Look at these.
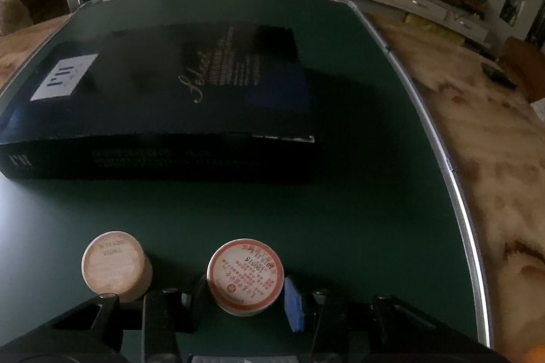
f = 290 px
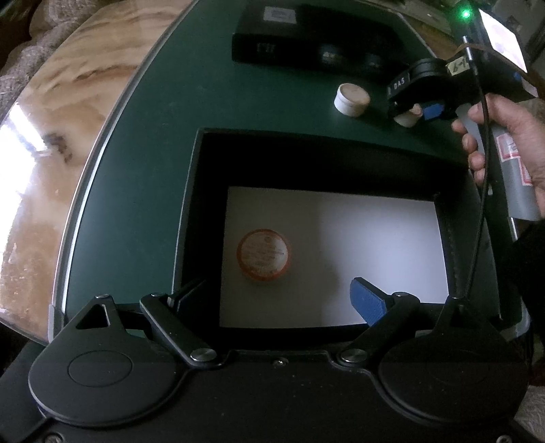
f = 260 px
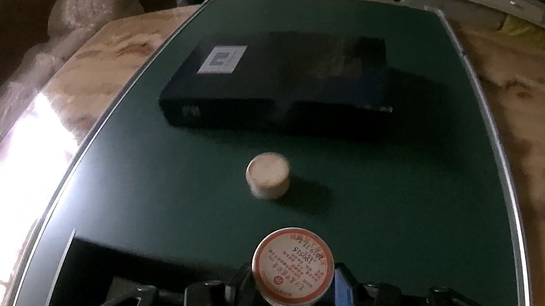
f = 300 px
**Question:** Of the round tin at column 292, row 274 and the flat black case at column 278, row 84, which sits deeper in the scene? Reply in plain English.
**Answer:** The flat black case, I'd say.

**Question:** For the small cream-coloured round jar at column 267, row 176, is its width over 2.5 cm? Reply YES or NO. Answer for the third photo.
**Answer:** YES

